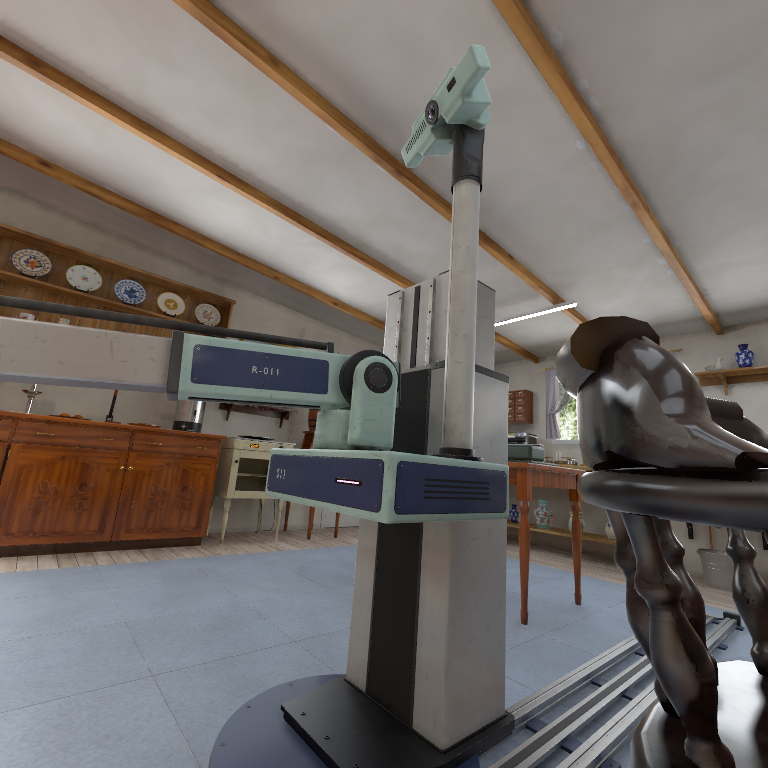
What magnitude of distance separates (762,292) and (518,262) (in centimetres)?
187.2

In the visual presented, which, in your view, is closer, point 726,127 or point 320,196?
point 726,127

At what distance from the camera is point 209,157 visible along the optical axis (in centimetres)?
240.7

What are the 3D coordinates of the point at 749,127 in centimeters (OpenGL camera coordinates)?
(167.0, 117.2, -181.6)

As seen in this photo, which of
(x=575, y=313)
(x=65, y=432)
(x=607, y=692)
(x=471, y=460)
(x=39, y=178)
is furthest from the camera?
(x=575, y=313)

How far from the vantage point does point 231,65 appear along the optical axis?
184.0cm

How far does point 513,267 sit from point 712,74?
1.468m

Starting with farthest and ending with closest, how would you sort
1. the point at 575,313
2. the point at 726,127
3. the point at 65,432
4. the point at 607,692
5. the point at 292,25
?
the point at 575,313 → the point at 65,432 → the point at 726,127 → the point at 292,25 → the point at 607,692

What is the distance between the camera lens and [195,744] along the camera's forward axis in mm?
965

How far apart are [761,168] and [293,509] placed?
4.344 meters

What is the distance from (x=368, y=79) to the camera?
1822 millimetres

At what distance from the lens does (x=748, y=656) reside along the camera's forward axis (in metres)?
1.765

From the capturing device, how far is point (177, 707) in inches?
43.31

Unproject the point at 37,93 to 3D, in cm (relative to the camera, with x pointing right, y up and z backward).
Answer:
(-184.8, 154.9, -211.9)

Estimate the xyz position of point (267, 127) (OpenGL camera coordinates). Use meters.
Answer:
(-0.629, 1.384, -2.145)

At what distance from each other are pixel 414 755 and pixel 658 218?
9.538 feet

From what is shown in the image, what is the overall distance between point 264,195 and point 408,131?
3.599 ft

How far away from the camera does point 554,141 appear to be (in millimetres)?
2010

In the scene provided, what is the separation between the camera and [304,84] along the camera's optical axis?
1864 millimetres

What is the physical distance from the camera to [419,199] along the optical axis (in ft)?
8.293

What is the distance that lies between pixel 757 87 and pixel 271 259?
10.228 feet

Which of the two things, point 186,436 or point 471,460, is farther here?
point 186,436
